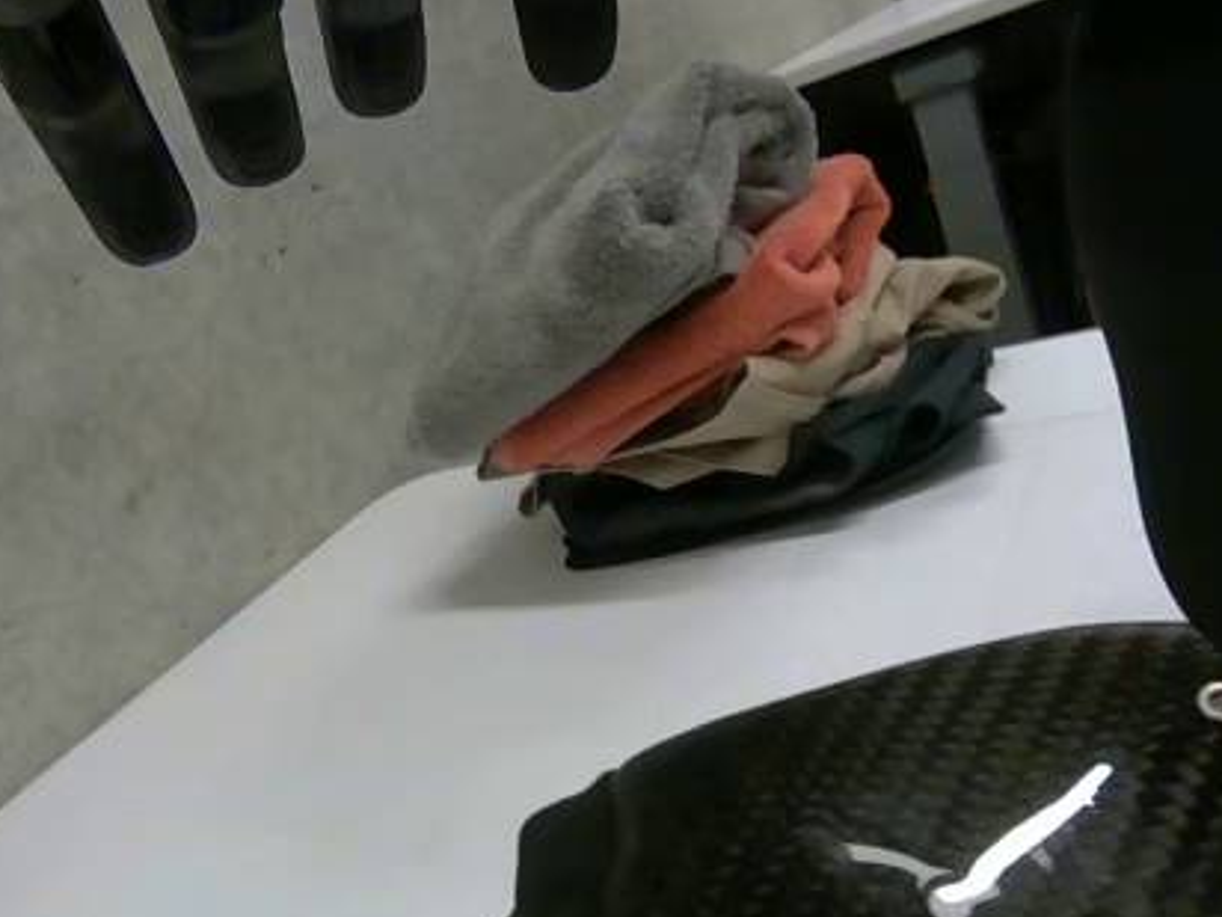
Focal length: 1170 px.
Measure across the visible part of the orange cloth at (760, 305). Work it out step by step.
Physical size ≈ 21.5 cm
Opposite edges: (574, 467), (886, 197)
Size in pixels = √((886 − 574)² + (467 − 197)²) = 413 px
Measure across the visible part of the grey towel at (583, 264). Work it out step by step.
Physical size ≈ 23.6 cm
Opposite edges: (416, 390), (801, 101)
Size in pixels = √((801 − 416)² + (390 − 101)²) = 481 px
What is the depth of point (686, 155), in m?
0.51
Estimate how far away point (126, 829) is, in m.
0.57
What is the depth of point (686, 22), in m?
1.60
